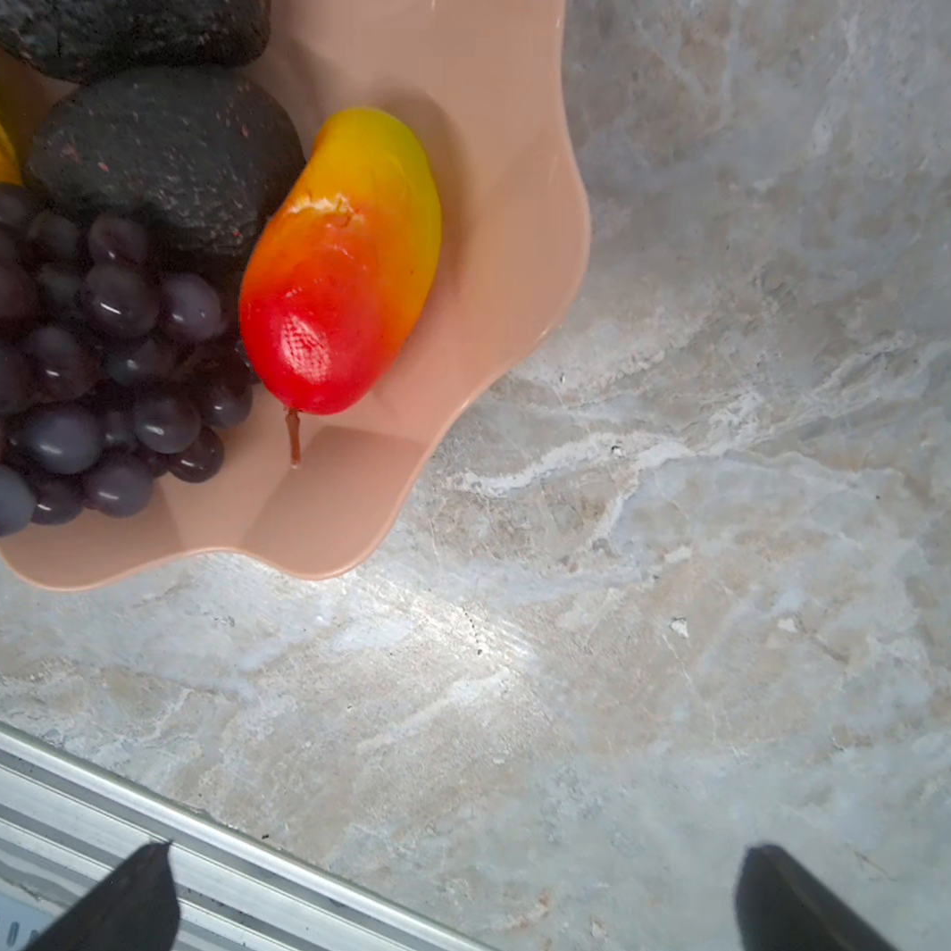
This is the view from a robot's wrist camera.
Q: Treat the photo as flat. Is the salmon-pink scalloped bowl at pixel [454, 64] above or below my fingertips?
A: above
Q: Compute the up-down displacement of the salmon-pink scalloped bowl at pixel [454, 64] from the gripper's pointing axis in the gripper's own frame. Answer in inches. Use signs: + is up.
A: 5.0
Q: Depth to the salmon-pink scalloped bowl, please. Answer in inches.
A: 7.1
